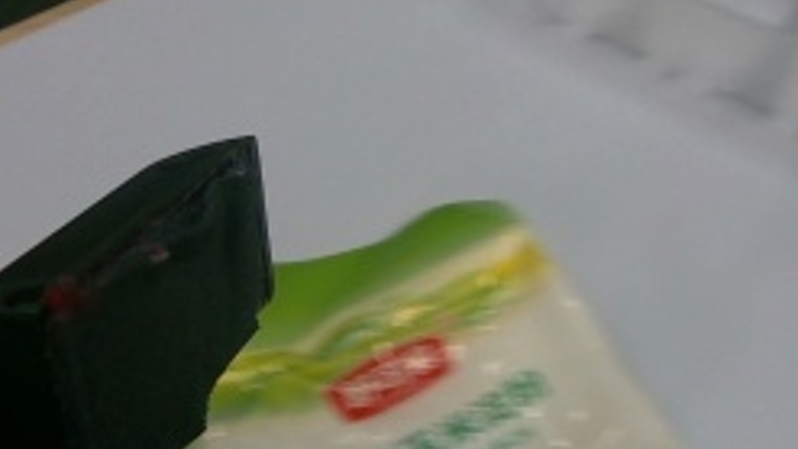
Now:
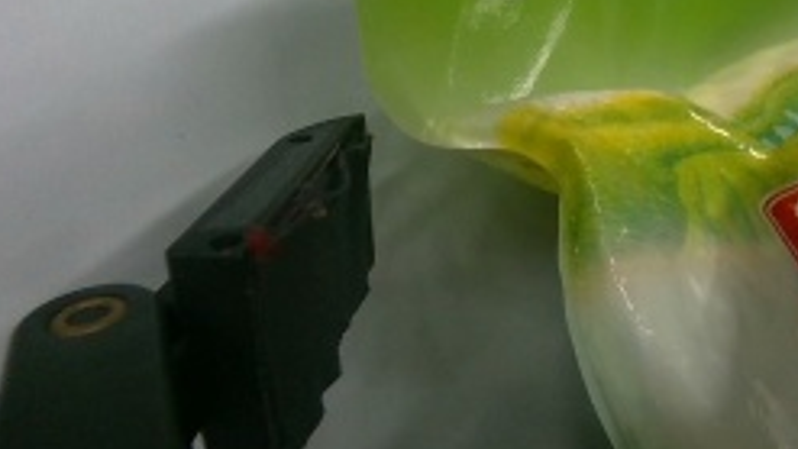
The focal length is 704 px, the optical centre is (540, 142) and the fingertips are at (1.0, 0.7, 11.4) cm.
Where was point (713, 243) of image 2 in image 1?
[275, 417]
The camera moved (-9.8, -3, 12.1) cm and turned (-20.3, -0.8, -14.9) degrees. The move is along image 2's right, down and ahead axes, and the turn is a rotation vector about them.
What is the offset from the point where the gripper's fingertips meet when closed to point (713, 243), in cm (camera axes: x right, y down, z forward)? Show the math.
Same point in image 1: (275, 417)
Lens distortion: small
Corrected for the turn = (275, 417) rotated by (20.3, 0.8, 14.9) degrees = (273, 87)
Shift in x = 273 - 713 = -440 px
Pixels from centre = 273 - 540 = -267 px
Depth = (focal length × move right - pixels from centre × move ahead) / shift = (704 × (-9.8) - (-267) × 12.1) / (-440) = (-6899.2 - (-3230.7)) / (-440) = -3668.5 / (-440) = 8.3 cm
Right of the camera = (x - centre x) × depth / focal length = (713 - 540) × 8.3 / 704 = 2.0 cm
Down from the camera = (y - centre y) × depth / focal length = (243 - 142) × 8.3 / 704 = 1.2 cm
From the fingertips = (right, down, depth) - fingertips = (2.0, 1.2, 8.3) - (1.0, 0.7, 11.4) = (1.0, 0.5, -3.1) cm
Would closing now pinch that exact spot? maybe
